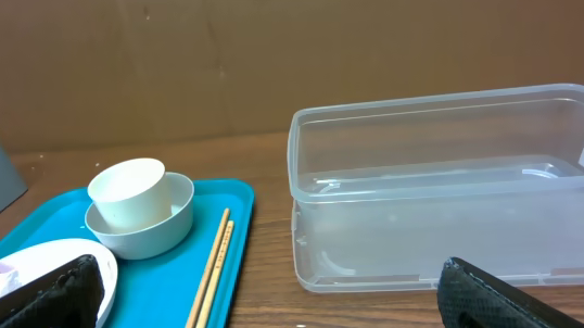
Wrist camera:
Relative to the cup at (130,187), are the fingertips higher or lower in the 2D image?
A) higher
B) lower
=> B
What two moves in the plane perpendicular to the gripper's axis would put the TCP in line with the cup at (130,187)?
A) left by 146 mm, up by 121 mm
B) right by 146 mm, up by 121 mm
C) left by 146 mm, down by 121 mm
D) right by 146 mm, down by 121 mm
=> C
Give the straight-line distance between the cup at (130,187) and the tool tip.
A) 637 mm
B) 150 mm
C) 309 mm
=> C
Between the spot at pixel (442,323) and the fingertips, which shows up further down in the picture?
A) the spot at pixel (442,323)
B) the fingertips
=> A
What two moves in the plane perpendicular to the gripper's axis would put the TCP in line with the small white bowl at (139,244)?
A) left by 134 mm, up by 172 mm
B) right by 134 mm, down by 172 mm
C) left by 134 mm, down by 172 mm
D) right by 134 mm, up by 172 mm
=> C
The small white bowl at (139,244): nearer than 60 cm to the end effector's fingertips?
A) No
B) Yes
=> B
